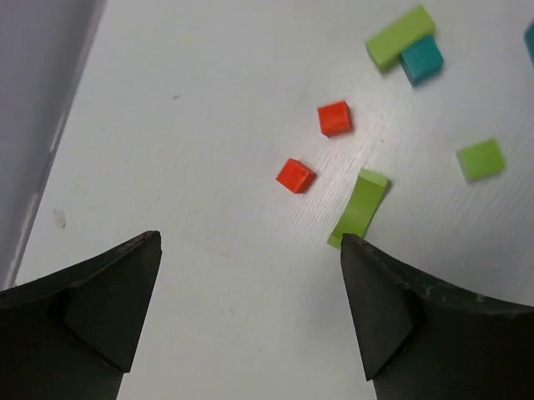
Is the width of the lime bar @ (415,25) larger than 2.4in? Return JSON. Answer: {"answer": false}
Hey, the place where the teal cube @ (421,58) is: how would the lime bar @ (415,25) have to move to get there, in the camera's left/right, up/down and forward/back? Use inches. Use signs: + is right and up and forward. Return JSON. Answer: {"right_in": 0.2, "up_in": -1.1, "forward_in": 0.0}
